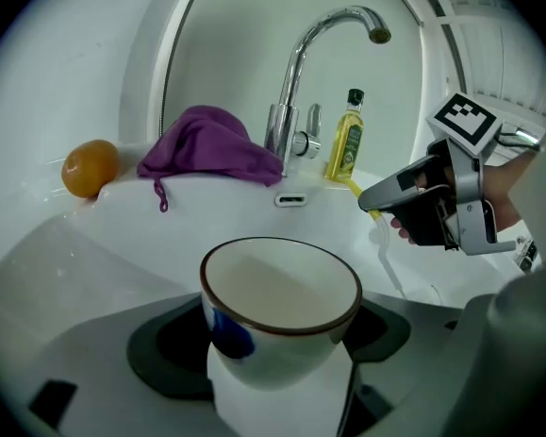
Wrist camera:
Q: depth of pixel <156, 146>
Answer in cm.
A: 12.9 cm.
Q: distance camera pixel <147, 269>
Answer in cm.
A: 12.7 cm.
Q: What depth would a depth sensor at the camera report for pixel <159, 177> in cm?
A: 12.2 cm.
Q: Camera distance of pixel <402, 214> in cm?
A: 14.4 cm.
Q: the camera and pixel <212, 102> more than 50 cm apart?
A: Nope.
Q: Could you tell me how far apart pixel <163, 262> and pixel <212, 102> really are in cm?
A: 37.9 cm.
